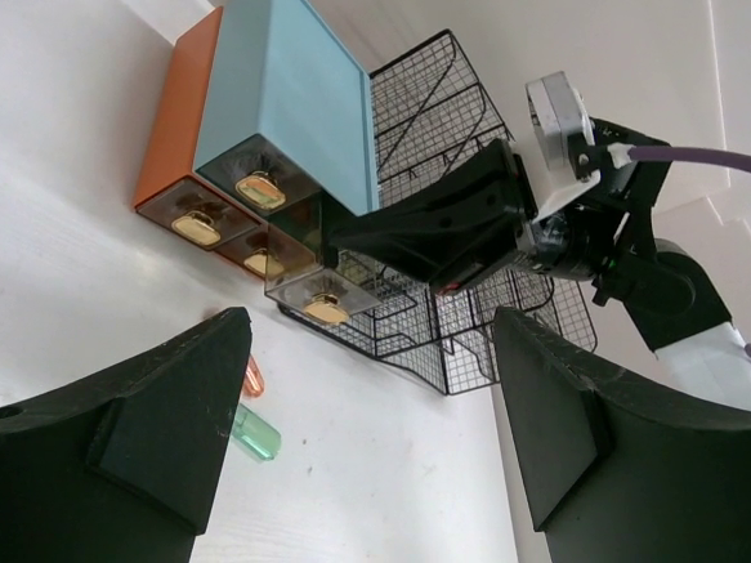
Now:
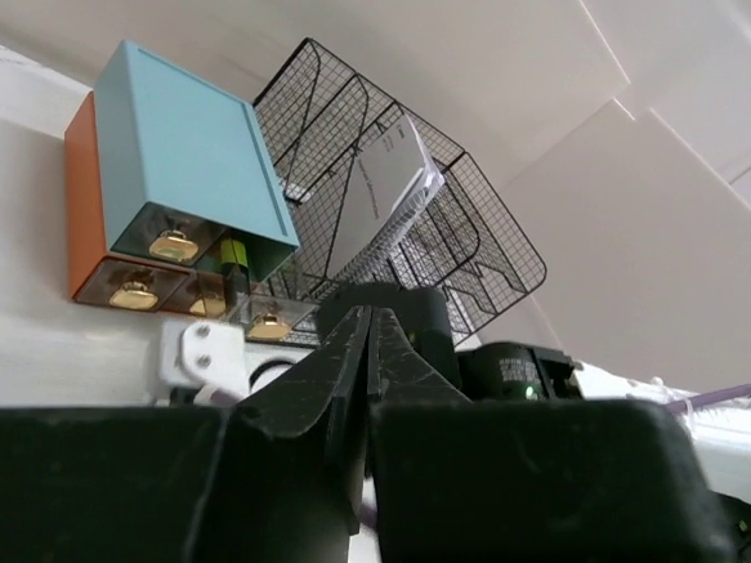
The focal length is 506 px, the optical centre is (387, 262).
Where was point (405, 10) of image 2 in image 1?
[545, 37]
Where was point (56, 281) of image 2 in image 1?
[123, 184]
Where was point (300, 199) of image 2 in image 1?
hidden
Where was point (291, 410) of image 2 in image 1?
on the gripper
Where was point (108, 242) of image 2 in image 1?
[196, 162]
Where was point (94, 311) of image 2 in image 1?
[152, 228]
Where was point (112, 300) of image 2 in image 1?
[175, 224]
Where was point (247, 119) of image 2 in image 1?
[363, 89]
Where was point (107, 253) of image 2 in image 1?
[191, 173]
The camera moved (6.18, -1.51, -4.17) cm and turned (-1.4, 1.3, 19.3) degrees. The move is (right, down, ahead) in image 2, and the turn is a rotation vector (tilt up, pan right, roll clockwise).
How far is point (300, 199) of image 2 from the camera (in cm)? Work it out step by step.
Same point in image 1: hidden, so can't triangulate
Depth ≈ 85.0 cm
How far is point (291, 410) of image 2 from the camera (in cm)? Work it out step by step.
Same point in image 1: it moves with the camera, so can't triangulate
Depth ≈ 7.5 cm
